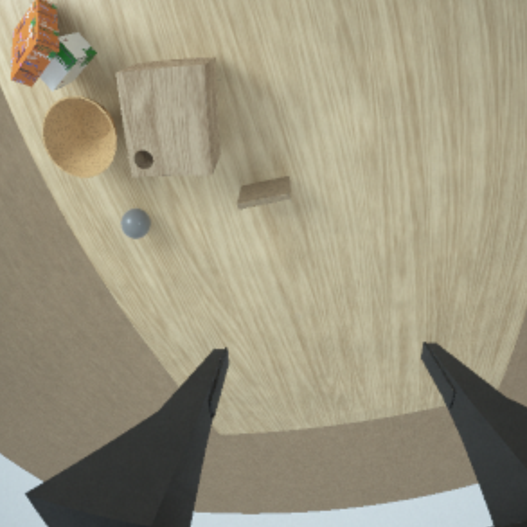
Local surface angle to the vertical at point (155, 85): 90°
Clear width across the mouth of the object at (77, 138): 9.3 centimetres
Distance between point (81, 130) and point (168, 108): 14.6 centimetres
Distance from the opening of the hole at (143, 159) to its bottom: 2.3 centimetres
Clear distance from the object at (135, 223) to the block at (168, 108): 6.8 centimetres
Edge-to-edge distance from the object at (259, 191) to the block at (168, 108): 4.6 centimetres
